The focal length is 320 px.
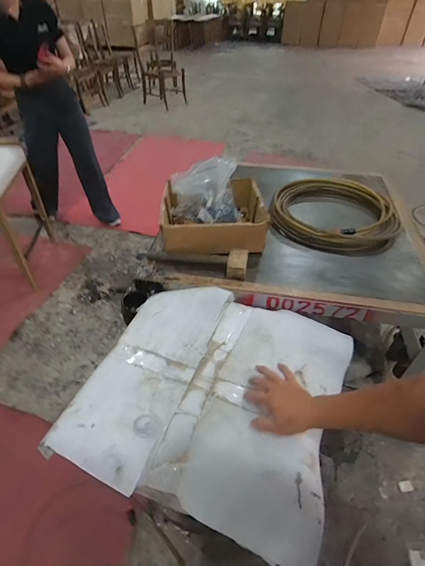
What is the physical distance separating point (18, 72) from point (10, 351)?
1.451 metres

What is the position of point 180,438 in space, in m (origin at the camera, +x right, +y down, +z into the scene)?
(-0.060, 0.292, 0.595)

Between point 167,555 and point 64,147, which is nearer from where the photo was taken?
point 167,555

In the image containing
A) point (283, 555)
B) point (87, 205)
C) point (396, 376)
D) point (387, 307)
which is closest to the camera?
point (283, 555)

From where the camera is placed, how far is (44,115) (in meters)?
1.905

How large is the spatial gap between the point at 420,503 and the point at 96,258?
2022mm

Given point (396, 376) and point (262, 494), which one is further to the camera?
point (396, 376)

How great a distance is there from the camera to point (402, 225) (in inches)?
42.21

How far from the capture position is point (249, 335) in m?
0.744

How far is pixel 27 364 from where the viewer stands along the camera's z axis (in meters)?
1.523

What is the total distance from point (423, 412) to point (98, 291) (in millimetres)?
1746

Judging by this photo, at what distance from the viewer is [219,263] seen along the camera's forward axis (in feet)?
3.071

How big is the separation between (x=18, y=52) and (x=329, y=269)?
1.871 meters

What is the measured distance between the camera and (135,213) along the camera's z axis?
259.4 centimetres

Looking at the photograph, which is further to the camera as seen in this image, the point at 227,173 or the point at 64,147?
the point at 64,147

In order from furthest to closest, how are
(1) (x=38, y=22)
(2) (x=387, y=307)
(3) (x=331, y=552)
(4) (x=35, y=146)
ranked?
1. (4) (x=35, y=146)
2. (1) (x=38, y=22)
3. (3) (x=331, y=552)
4. (2) (x=387, y=307)

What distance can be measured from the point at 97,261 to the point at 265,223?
1465mm

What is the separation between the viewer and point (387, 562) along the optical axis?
0.960 metres

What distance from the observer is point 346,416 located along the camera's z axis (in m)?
0.481

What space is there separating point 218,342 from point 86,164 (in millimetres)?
1897

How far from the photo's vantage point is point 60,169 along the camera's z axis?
218.9 centimetres

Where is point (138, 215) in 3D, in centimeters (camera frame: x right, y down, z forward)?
(-60.9, -55.2, 259.8)

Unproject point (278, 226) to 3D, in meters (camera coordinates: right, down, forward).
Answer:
(0.225, -0.192, 1.076)
